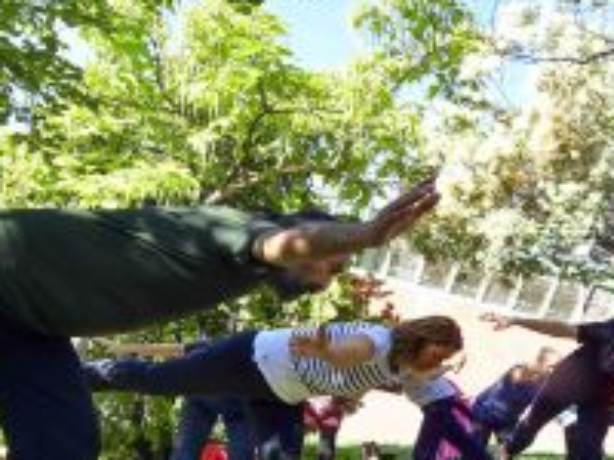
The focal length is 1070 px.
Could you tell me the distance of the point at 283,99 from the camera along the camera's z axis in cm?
1224

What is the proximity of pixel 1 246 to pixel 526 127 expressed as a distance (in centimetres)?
1283

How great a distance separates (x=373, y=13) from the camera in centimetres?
1404

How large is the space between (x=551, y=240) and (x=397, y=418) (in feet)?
28.6

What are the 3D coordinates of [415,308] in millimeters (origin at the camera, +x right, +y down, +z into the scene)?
(2495, 1780, 24183)

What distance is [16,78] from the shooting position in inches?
309

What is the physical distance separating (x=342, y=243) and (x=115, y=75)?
963cm

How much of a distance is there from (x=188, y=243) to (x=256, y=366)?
8.90 ft

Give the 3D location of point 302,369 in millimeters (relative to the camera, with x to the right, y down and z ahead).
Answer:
(-13, 764, 5877)

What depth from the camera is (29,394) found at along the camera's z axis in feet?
12.0

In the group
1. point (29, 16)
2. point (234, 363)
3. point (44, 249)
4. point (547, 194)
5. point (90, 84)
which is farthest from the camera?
point (547, 194)

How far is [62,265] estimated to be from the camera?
3.39m

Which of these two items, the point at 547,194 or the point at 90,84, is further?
the point at 547,194

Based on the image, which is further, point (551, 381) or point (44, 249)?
point (551, 381)

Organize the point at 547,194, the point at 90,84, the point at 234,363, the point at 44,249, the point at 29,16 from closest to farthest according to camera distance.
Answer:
the point at 44,249
the point at 234,363
the point at 29,16
the point at 90,84
the point at 547,194

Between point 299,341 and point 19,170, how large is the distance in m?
6.72

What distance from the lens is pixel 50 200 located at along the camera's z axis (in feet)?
38.4

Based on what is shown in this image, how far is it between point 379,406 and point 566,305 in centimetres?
468

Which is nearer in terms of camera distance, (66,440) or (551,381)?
(66,440)

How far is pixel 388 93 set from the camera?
13.0 meters

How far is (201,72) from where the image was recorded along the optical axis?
12380 mm

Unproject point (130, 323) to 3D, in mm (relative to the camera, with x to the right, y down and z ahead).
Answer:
(-539, 303, 3521)

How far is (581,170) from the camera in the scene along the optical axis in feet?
49.7
